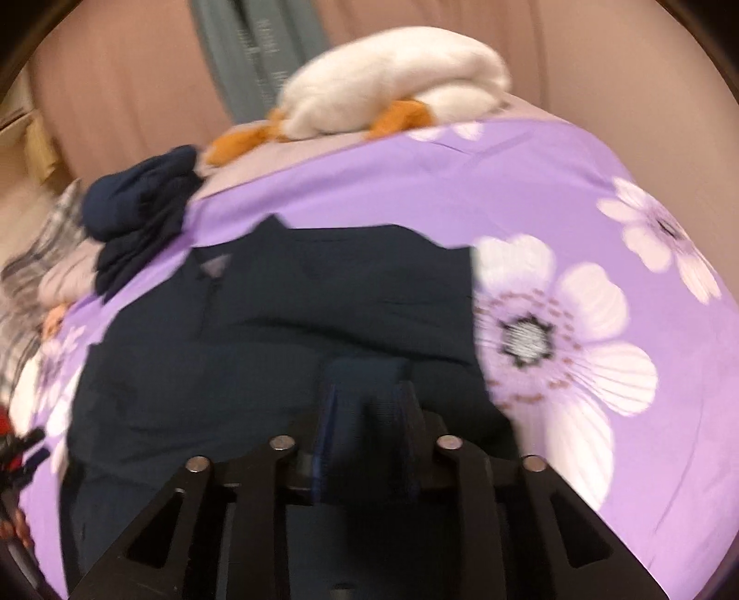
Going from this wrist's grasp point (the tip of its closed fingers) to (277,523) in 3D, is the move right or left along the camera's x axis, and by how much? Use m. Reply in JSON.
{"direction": "left", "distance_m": 0.021}

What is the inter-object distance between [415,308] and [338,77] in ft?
1.59

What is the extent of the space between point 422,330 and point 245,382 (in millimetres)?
139

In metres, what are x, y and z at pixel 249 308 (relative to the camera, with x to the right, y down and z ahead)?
(-0.114, -0.008, 0.257)

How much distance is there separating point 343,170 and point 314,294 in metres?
0.26

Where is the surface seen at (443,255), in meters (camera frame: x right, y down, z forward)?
(0.068, -0.054, 0.247)

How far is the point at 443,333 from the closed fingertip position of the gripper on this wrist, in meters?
0.08

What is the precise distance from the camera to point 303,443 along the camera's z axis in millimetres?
78

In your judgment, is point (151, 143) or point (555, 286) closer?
point (555, 286)

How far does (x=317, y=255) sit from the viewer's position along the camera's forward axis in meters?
0.29

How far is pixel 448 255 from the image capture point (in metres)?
0.25

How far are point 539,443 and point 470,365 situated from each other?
0.234 feet

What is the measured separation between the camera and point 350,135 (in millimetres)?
470

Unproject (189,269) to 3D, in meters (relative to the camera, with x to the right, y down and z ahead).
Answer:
(-0.254, -0.066, 0.346)

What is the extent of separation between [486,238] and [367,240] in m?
0.13

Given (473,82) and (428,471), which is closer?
(428,471)

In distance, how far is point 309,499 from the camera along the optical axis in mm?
62

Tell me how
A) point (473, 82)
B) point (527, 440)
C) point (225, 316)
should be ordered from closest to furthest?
point (527, 440) < point (225, 316) < point (473, 82)

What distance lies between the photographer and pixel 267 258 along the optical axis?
1.011 feet

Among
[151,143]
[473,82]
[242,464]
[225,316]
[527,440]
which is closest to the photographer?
[242,464]

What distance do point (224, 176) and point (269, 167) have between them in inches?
4.81

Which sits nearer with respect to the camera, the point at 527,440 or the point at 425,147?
the point at 527,440

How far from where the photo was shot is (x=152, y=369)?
23.6 centimetres

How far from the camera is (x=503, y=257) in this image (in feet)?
0.83

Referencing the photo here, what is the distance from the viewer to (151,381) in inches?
8.87

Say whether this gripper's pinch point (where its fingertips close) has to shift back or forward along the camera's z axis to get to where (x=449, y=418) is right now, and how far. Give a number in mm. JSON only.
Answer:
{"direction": "forward", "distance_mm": 22}

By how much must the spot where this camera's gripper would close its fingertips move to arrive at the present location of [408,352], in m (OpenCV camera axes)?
(0.026, -0.012, 0.060)
